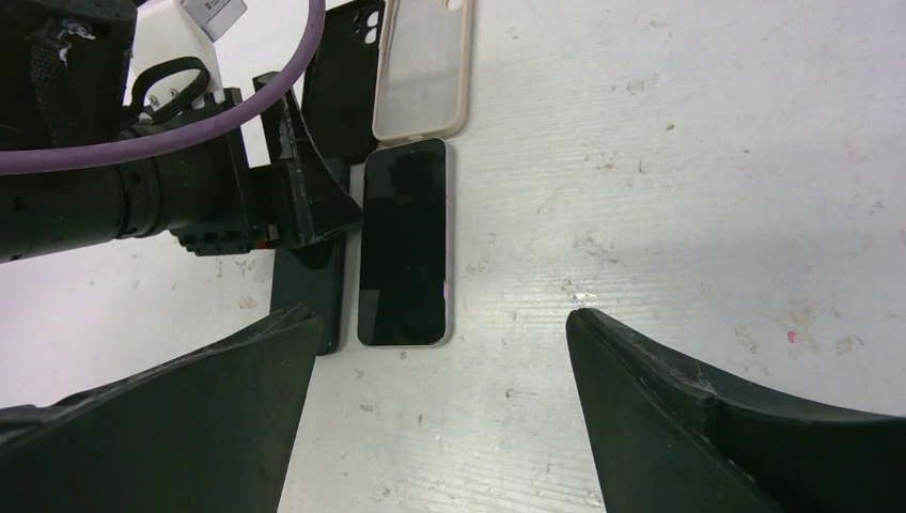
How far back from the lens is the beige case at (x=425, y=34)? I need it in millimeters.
368mm.
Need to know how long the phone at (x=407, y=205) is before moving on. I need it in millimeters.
145mm.
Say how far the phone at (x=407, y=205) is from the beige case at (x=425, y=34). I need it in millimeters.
145mm.
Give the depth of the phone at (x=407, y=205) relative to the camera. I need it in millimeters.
332mm.
